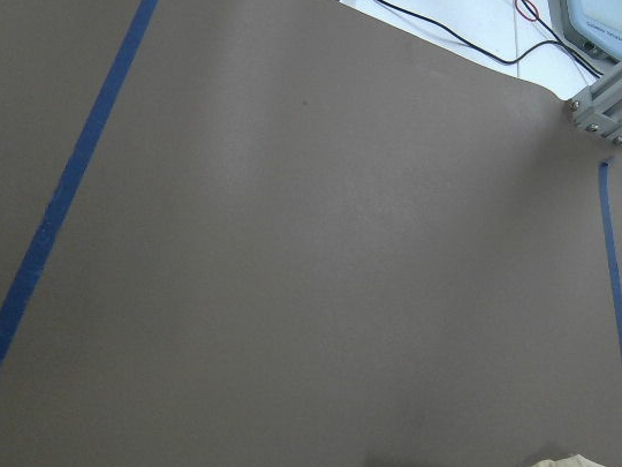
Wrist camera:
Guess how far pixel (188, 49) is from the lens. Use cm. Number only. 36.3
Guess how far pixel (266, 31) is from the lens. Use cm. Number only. 39.6
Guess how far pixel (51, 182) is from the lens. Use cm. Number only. 29.3
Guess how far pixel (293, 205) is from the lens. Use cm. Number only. 34.1
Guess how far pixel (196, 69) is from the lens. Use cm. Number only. 35.8
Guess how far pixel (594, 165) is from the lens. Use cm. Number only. 47.3
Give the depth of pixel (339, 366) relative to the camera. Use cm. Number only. 30.7
